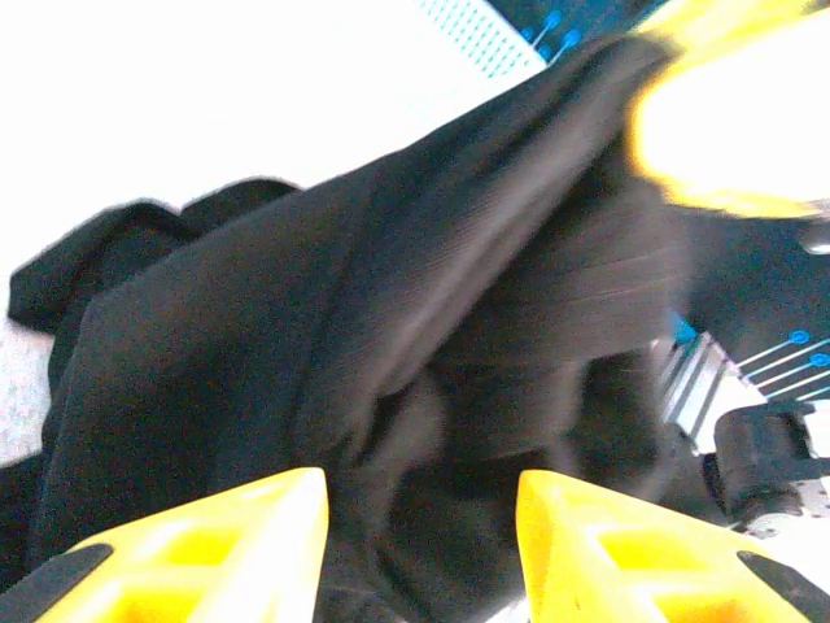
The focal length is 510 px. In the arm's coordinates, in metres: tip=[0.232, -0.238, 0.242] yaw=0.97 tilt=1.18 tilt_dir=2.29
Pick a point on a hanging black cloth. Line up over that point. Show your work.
Hanging black cloth: pixel (391, 299)
Spot straight below the gripper: (371, 520)
Gap right in the picture ≈ -0.015 m, ignoring height (the point only appears right of the landing spot because of the viewpoint)
Gap up in the picture ≈ 0.029 m
Picture right, in the arm's axes = (cos(yaw), sin(yaw)) = (cos(0.97), sin(0.97)) = (0.565, 0.825)
Picture up, in the arm's axes = (-sin(yaw), cos(yaw)) = (-0.825, 0.565)
Move = gap right * picture right + gap up * picture up = -0.015 * (0.565, 0.825) + 0.029 * (-0.825, 0.565) = (-0.032, 0.004) m
Target = tip + move = (0.232, -0.238) + (-0.032, 0.004) = (0.200, -0.234) m
Length of the move = sqrt((-0.032)^2 + 0.004^2) = 0.032 m
Lined up to begin with (within 0.02 m)? 0.032 >= 0.02, so no
